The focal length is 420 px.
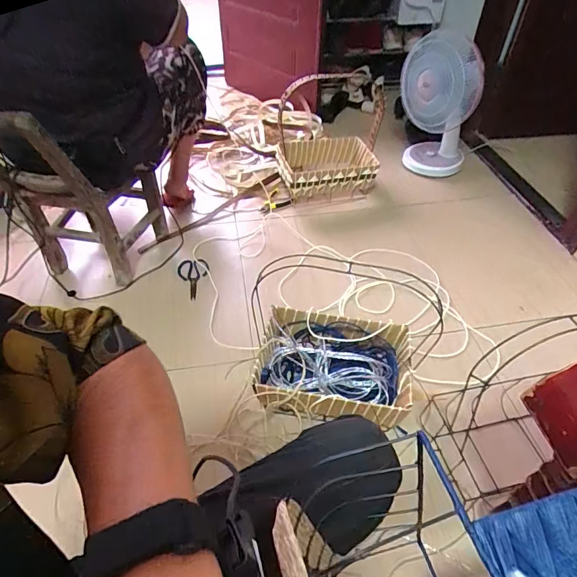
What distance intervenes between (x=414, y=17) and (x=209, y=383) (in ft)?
6.39

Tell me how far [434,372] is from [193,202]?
1071mm

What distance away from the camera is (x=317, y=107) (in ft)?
6.95

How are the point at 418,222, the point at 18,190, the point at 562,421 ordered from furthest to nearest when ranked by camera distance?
the point at 418,222 > the point at 18,190 > the point at 562,421

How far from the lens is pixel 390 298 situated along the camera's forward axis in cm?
123.0

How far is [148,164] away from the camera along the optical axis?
1.15m

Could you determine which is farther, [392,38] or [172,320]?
[392,38]

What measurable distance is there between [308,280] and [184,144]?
61.9 centimetres

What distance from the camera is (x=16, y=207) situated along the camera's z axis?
1.16m

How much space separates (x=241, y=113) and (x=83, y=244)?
103.7 centimetres

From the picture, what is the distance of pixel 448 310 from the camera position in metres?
1.21

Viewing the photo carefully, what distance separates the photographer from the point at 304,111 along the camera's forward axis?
1.94 meters

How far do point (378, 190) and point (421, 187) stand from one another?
20.4 cm

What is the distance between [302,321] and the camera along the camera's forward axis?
1.04 metres

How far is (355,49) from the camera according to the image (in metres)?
2.10

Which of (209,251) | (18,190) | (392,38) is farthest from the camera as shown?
(392,38)

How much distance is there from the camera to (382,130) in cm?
188.0

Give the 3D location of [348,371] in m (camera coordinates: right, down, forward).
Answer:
(0.141, 0.196, 0.982)

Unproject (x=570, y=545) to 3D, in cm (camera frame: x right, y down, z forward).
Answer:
(18.0, 16.3, 26.5)

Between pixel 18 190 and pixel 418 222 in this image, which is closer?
pixel 18 190

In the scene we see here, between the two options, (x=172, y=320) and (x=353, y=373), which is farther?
(x=172, y=320)

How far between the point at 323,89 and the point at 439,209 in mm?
838

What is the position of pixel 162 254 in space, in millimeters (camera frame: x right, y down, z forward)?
(-433, -118, 1436)
